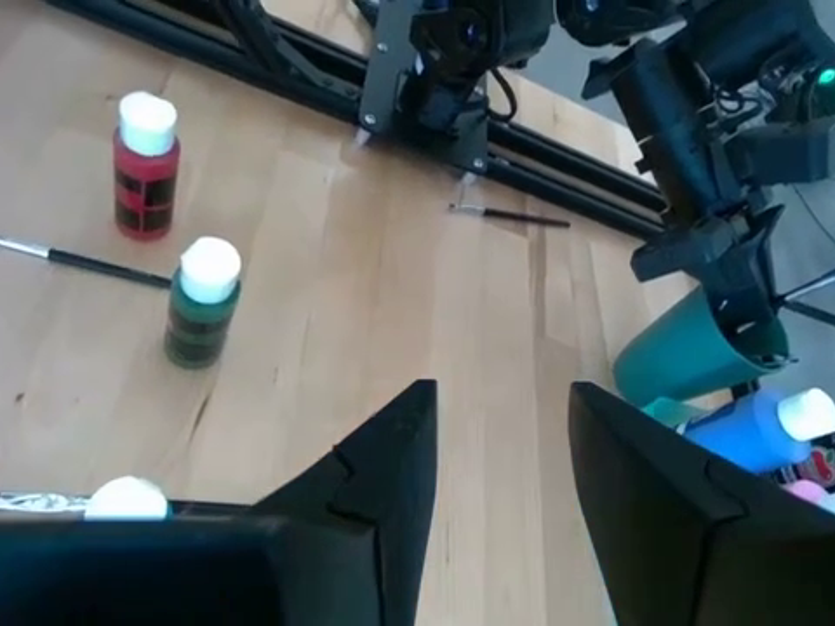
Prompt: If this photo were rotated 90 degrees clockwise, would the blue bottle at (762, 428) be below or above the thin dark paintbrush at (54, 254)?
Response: below

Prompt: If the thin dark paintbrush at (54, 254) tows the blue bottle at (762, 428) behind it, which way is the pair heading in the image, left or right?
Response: left

